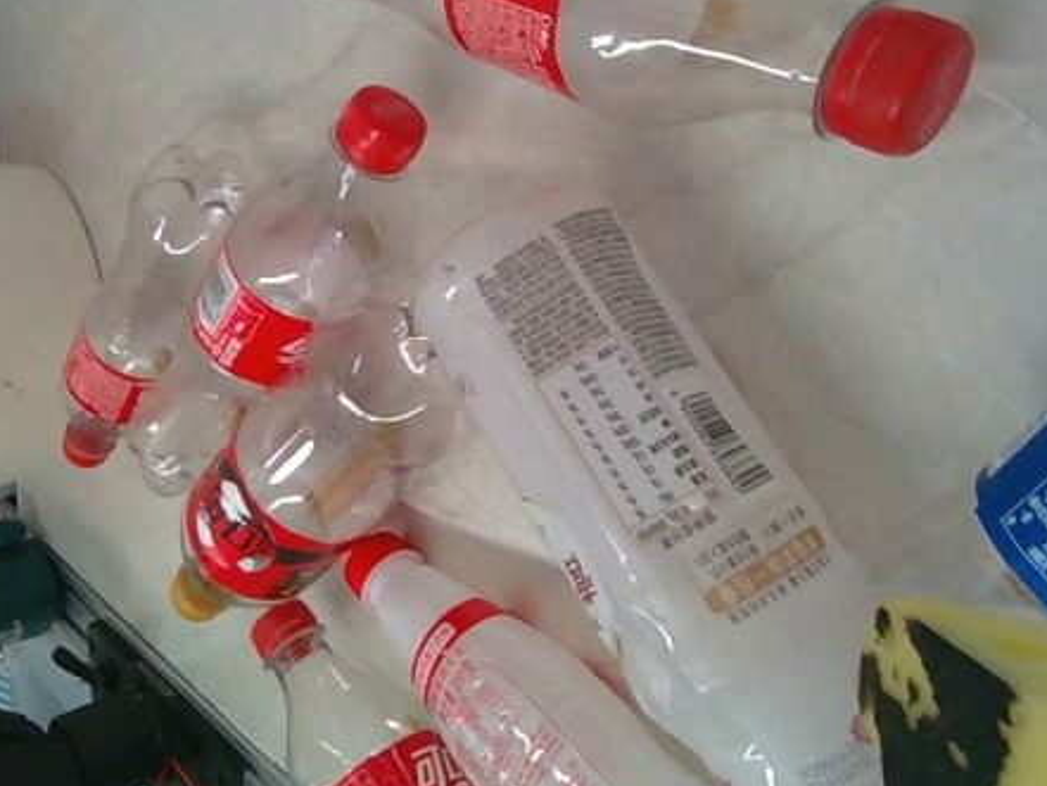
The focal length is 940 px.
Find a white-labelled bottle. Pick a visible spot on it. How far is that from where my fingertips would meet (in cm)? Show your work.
Where the fingertips would meet: pixel (412, 651), depth ≈ 9.3 cm
White-labelled bottle: pixel (646, 440), depth ≈ 23.4 cm
Ahead = object depth - fingertip depth = 23.4 - 9.3 = 14.1 cm
Right of the fingertips ≈ 6.1 cm
Down from the fingertips ≈ 0.0 cm
Total distance = √(ahead² + right² + down²) = √(14.1² + 6.1² + 0.0²) = 15.4 cm
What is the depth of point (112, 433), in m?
0.520
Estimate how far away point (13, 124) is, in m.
0.689
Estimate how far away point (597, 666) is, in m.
0.328
